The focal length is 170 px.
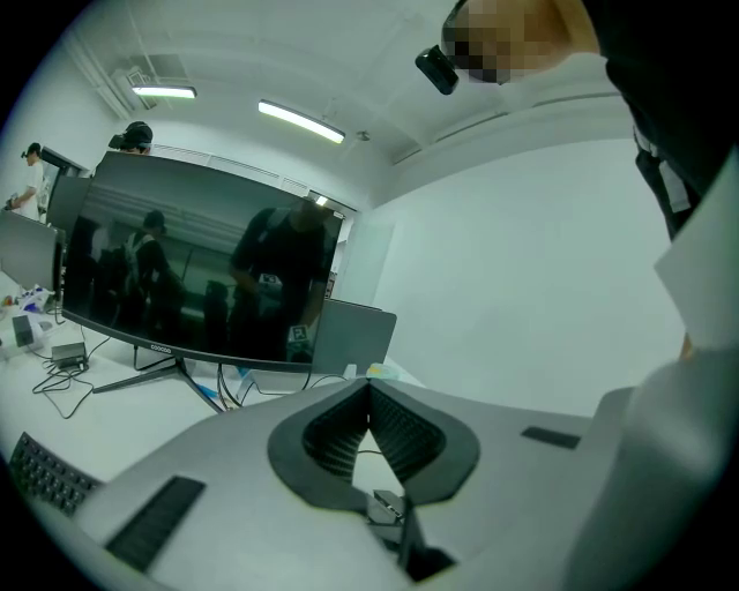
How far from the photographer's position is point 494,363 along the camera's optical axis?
103.2 cm

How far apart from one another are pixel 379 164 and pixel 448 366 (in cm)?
340.0

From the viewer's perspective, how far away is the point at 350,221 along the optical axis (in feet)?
10.104

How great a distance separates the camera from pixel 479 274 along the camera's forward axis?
1.270m

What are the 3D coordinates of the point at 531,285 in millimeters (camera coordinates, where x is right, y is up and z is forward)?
(1090, 67, 933)

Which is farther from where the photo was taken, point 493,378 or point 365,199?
point 365,199

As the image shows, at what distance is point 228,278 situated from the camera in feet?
0.869

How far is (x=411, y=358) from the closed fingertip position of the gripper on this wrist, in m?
1.686

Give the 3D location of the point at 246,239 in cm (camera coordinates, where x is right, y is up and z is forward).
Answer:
(-23.0, 10.4, 27.5)

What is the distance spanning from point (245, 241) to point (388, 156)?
11.803 feet

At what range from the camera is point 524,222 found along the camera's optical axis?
3.304ft

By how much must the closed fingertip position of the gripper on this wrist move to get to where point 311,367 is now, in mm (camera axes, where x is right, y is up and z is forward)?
(-141, -108, 252)

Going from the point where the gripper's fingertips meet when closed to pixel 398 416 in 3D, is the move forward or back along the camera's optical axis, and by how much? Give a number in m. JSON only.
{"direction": "back", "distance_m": 0.035}

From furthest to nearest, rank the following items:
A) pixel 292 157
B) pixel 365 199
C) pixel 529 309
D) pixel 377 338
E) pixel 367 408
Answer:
1. pixel 365 199
2. pixel 292 157
3. pixel 529 309
4. pixel 377 338
5. pixel 367 408

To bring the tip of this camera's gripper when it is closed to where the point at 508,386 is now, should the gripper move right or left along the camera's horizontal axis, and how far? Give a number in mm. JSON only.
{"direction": "right", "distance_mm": 913}

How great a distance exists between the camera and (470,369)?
1159 millimetres

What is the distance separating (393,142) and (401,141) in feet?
0.480

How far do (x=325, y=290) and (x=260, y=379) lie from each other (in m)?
0.309

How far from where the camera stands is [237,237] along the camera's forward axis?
0.871ft

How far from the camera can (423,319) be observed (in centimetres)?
164.5

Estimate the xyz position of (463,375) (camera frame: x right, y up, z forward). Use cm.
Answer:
(71.9, -62.2, 118.8)

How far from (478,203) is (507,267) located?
68.8 centimetres

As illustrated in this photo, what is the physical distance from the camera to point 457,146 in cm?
169.6

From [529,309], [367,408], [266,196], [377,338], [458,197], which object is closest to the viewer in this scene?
[367,408]

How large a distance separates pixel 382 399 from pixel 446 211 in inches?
78.01

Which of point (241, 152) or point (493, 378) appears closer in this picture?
point (493, 378)
